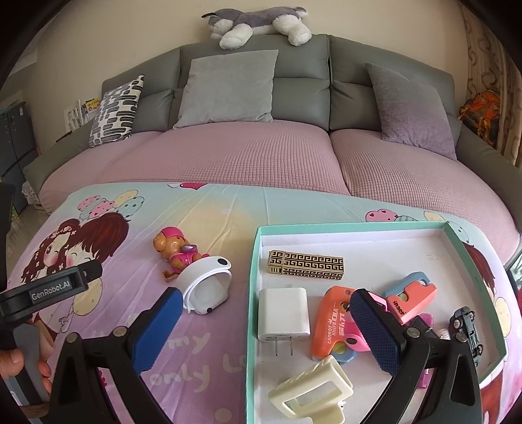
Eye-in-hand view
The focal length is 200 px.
If a sideways scanning beam hits the pink-helmeted toy dog after the white charger, is it travelling toward the right or left?
A: right B: left
B: left
From the viewpoint of someone facing the lens, which side is the white round gadget on when compared to the gold patterned lighter, right or left?
A: right B: left
A: right
If the gripper were directly over the pink-helmeted toy dog but should be over the gold patterned lighter, which way should it shift to correct the error, left or right?
A: left B: right
B: right
